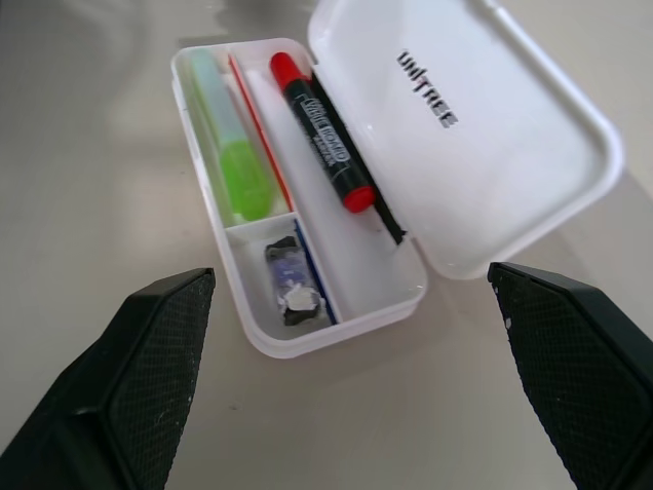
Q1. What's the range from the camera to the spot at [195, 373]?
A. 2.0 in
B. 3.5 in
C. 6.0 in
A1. B.

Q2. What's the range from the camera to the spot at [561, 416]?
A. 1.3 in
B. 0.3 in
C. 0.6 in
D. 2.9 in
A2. D.

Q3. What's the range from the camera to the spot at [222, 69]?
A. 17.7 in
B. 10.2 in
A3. B.

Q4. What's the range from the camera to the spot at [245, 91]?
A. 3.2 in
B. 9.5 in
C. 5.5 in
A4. B.

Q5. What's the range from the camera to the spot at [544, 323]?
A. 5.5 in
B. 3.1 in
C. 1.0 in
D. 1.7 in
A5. B.

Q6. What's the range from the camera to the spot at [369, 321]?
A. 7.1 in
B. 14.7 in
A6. A.

